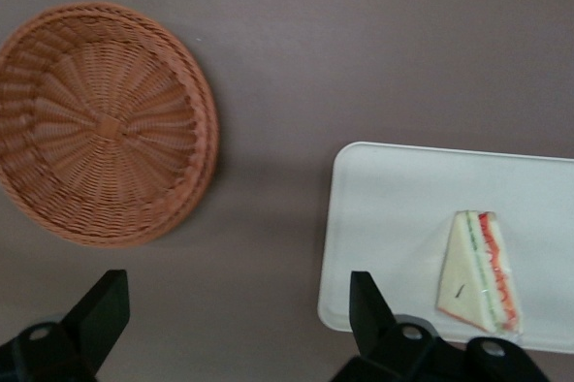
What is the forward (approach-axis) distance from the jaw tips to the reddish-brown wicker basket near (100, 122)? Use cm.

It's 33.3 cm.

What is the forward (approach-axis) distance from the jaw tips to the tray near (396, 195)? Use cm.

It's 32.2 cm.

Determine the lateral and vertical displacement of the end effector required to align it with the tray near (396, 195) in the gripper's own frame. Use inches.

You'd move 7.0 in right and 2.2 in down.

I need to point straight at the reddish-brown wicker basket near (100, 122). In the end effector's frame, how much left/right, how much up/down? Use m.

Shift 0.206 m left and 0.039 m up.

